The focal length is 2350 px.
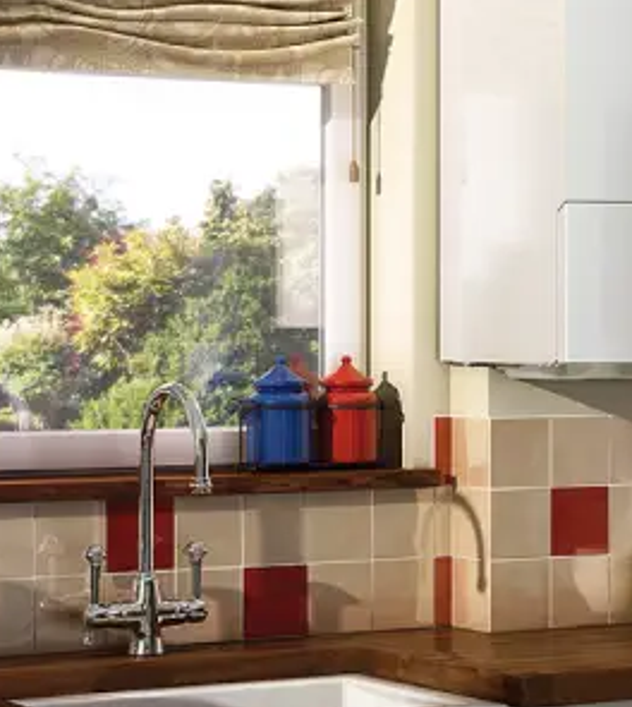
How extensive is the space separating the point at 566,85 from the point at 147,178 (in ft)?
2.25

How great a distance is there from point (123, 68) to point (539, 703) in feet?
4.02

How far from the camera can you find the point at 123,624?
135 inches

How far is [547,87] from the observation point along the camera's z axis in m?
3.60

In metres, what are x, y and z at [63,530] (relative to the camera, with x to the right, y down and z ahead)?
(-0.38, 0.27, 3.54)

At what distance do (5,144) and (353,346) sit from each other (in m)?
0.69

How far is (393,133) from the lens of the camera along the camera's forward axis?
389cm

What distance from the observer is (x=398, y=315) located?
3.88m

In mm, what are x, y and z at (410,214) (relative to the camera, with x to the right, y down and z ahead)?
(154, -225, 3850)

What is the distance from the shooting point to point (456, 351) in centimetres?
379

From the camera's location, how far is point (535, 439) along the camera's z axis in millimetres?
3831

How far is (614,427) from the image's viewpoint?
3909mm

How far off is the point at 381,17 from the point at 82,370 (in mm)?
781

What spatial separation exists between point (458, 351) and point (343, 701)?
623 mm

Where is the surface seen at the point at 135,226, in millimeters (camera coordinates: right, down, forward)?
(-287, -201, 3759)

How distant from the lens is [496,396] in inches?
149

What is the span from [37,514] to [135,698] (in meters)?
0.36

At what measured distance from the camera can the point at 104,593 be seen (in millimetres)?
3568
